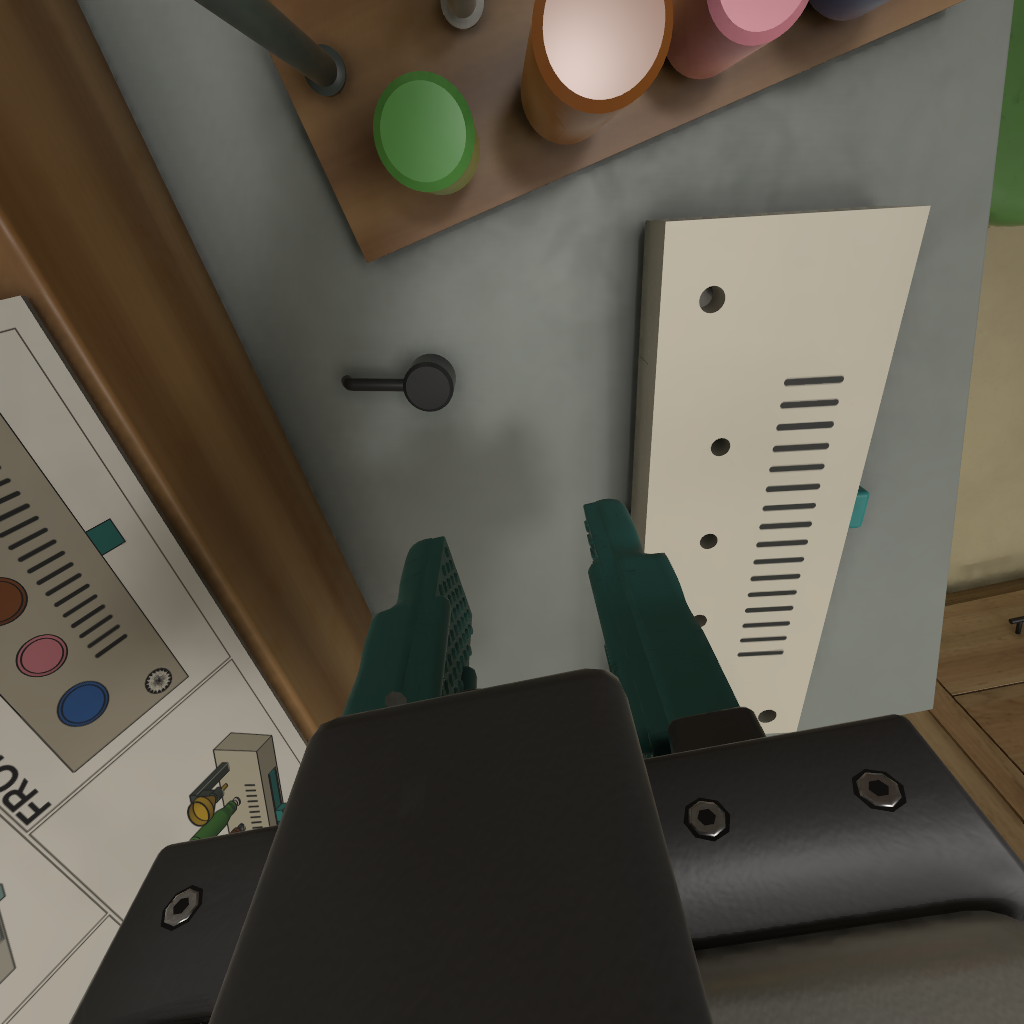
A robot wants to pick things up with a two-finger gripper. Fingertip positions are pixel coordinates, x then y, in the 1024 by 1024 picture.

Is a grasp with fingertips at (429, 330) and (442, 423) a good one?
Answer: Yes

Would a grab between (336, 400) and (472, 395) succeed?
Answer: Yes

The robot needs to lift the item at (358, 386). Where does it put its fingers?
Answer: [[407, 345], [422, 415]]

